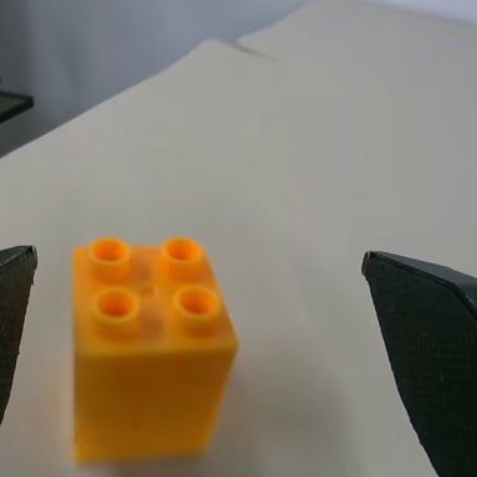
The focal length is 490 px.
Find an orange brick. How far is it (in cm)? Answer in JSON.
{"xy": [150, 350], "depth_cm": 9.8}
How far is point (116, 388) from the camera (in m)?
0.103
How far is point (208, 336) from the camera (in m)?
0.101
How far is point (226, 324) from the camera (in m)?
0.105
